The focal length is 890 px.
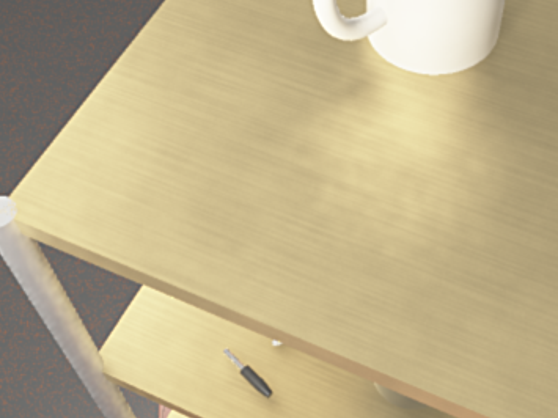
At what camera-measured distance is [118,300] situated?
1684 millimetres

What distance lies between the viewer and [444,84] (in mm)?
435

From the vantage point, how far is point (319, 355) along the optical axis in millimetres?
368

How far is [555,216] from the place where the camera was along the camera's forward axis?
388 millimetres

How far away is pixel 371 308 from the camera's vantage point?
1.208 feet

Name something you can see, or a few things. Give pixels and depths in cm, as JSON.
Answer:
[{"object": "plug", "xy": [250, 376], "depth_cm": 52.7}]

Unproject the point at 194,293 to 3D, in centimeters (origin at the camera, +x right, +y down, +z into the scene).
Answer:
(-3.6, 3.6, 37.9)

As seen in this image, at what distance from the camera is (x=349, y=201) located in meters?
0.400

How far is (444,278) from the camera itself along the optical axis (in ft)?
1.227

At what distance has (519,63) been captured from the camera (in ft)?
1.442

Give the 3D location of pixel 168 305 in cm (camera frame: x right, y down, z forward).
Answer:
(-7.0, 6.1, 56.7)

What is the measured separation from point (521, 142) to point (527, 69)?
46 mm
